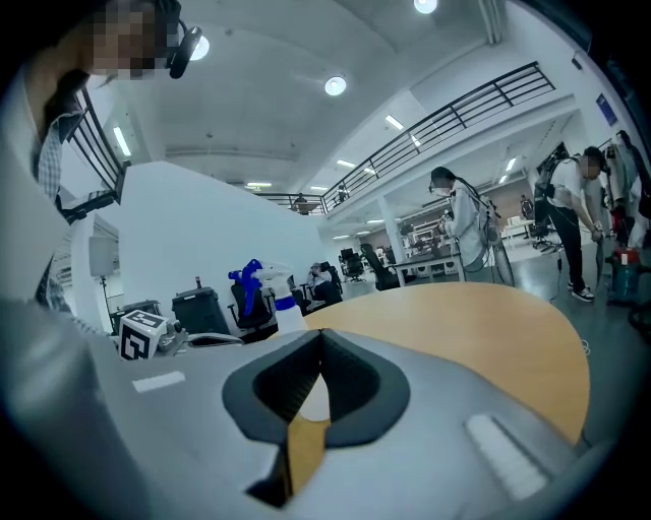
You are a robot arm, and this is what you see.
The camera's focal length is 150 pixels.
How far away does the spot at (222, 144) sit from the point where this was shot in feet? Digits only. 10.7
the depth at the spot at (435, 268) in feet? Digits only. 8.5
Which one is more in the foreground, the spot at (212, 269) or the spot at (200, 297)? spot at (200, 297)
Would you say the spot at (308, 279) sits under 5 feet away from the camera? no
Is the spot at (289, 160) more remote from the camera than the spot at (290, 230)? yes
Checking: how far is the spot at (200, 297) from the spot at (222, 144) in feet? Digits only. 14.4
